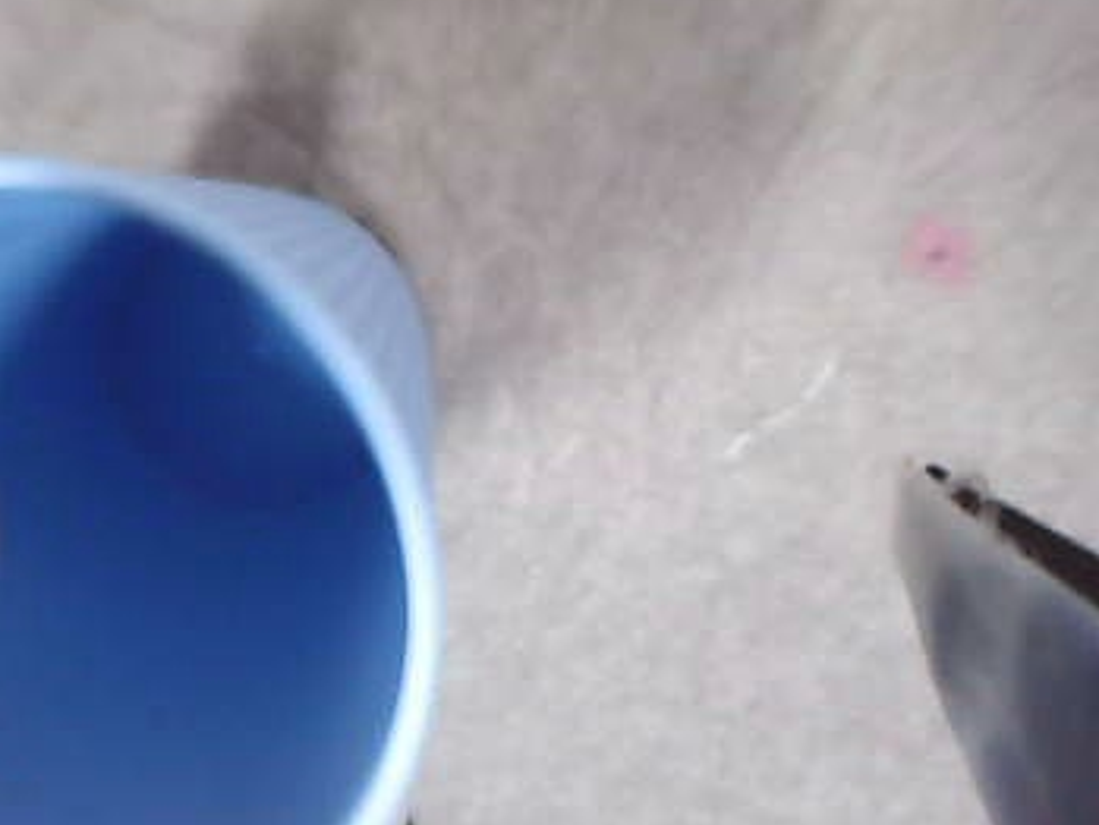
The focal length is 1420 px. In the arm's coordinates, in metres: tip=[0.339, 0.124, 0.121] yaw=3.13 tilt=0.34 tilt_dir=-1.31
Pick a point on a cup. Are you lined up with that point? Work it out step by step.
Cup: pixel (177, 366)
Going straight down, the gripper lands at: (523, 356)
Error right in the image ≈ -0.057 m
Error up in the image ≈ -0.003 m
Image right, in the arm's axes = (cos(yaw), sin(yaw)) = (cos(3.13), sin(3.13)) = (-1.000, 0.012)
Image up, in the arm's axes = (-sin(yaw), cos(yaw)) = (-0.012, -1.000)
Move = error right * image right + error up * image up = -0.057 * (-1.000, 0.012) + (-0.003) * (-0.012, -1.000) = (0.057, 0.002) m
New position = tip + move = (0.339, 0.124) + (0.057, 0.002) = (0.396, 0.126) m
Length of the move = sqrt(0.057^2 + 0.002^2) = 0.057 m
Lined up (within 0.02 m)? 0.057 >= 0.02, so no
